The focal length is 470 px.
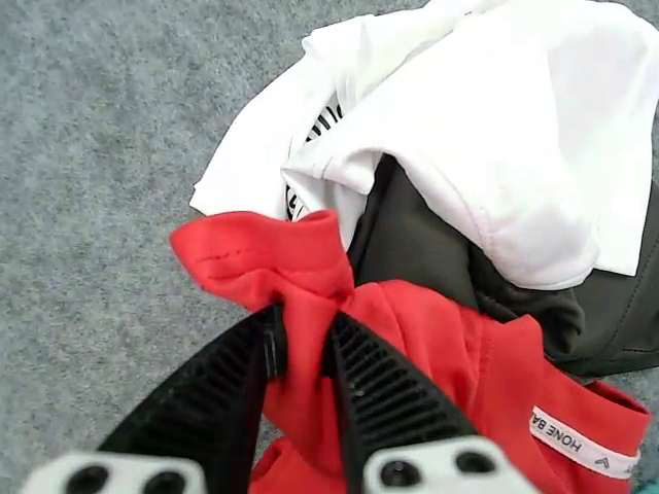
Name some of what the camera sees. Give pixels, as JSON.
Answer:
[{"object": "red shirt", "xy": [443, 341]}]

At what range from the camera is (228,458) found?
7.9 centimetres

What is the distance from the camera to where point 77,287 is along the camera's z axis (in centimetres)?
24.5

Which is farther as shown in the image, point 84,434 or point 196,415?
point 84,434

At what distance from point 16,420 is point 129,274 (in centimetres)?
9.2

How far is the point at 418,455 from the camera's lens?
0.07 m

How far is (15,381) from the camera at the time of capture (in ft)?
0.78

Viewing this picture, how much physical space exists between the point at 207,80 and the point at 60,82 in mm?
84

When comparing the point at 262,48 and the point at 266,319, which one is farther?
the point at 262,48

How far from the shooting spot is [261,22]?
0.865ft

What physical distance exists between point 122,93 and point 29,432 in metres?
0.19

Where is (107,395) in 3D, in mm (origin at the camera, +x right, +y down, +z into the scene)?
(-109, 80, 243)

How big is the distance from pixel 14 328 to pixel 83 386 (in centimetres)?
4.6

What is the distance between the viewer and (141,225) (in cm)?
25.0

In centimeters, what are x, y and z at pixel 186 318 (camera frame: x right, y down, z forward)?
(-6.8, 4.0, 24.3)

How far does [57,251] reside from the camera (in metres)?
0.25

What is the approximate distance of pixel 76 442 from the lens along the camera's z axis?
24.5 cm

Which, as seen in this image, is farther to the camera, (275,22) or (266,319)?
(275,22)
